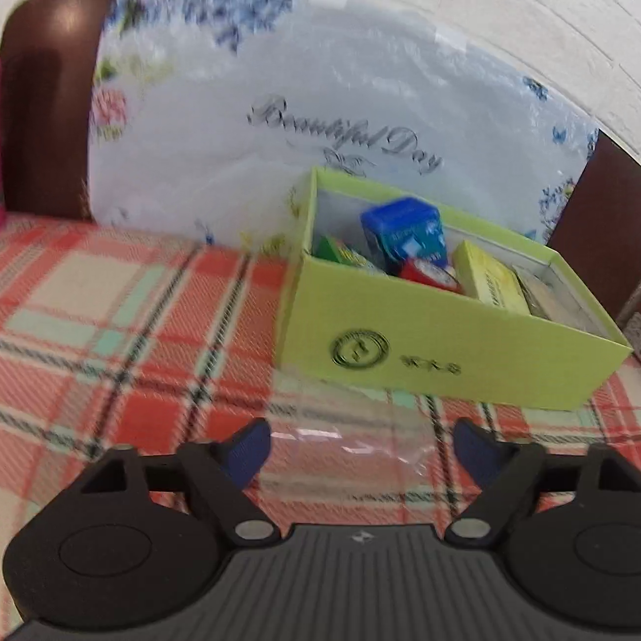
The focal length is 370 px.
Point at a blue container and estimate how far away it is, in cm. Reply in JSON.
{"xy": [400, 230], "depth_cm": 27.3}
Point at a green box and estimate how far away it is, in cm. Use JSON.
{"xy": [362, 328], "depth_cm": 20.9}
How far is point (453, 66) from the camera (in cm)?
24.1
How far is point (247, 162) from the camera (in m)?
0.281
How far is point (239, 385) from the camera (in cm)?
21.1
